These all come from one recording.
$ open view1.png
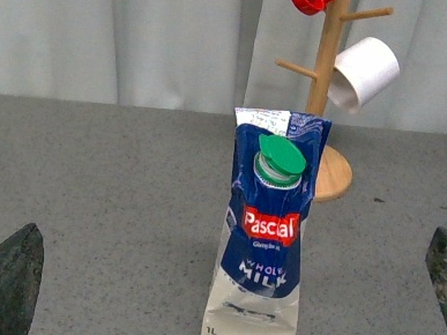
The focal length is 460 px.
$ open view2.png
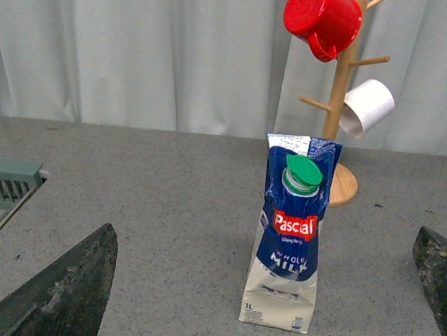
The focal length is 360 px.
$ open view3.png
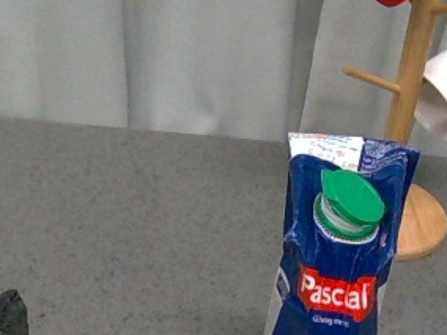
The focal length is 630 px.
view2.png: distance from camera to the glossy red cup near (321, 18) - 39.6 cm
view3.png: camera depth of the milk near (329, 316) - 27.9 cm
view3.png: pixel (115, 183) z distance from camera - 63.6 cm
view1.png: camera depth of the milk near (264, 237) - 28.6 cm
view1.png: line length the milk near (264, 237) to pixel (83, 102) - 52.0 cm
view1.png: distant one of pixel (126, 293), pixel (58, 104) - Pixel (58, 104)
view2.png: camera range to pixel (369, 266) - 45.4 cm
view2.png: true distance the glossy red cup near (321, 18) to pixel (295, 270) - 27.7 cm
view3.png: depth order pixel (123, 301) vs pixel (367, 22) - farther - Pixel (367, 22)
